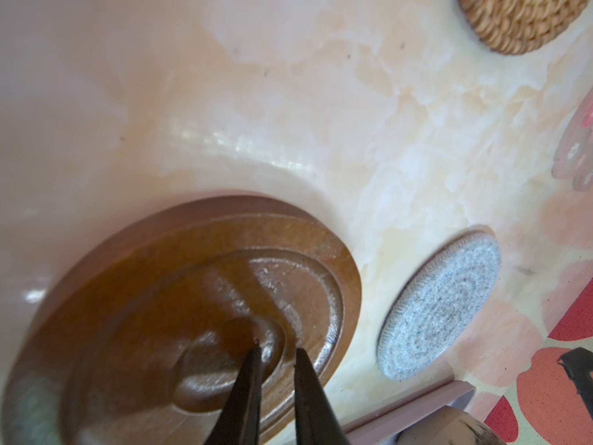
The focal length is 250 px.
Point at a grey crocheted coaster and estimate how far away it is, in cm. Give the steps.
Location: (447, 292)
Endpoints: (383, 372), (491, 235)
Span in pixels = sqrt((491 - 383)**2 + (372 - 235)**2) = 174 px
Real span ~ 10.1 cm
Distance from the camera = focal length * real span / span in pixels = 250 * 10.1 / 174 = 14.5 cm
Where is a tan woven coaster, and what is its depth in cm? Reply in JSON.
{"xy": [513, 25], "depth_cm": 8.4}
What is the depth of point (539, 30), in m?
0.092
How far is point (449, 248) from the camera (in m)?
0.136
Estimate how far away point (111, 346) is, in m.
0.060
